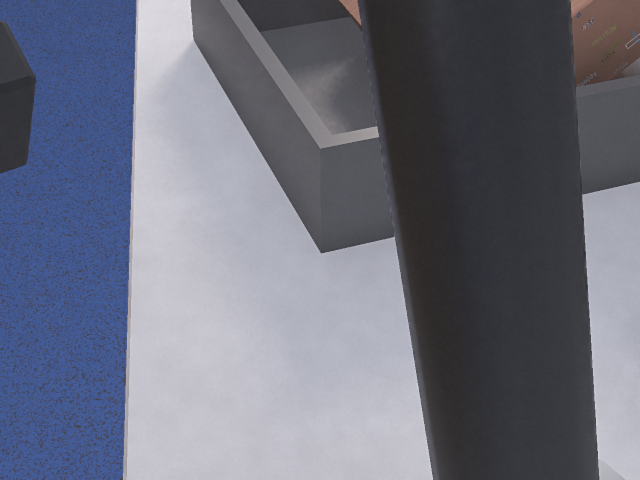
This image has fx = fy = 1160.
point-to-point distance the spot at (558, 311)–the spot at (610, 35) (cm):
47.3
distance camera to the spot at (315, 177) (cm):
67.6
depth at the spot at (175, 28) (cm):
94.2
camera depth of the spot at (610, 35) (cm):
72.6
the spot at (252, 46) distance from lens (cm):
75.5
the spot at (24, 30) distance from viewpoint (cm):
299.9
distance camera to the spot at (558, 311) (cm):
29.3
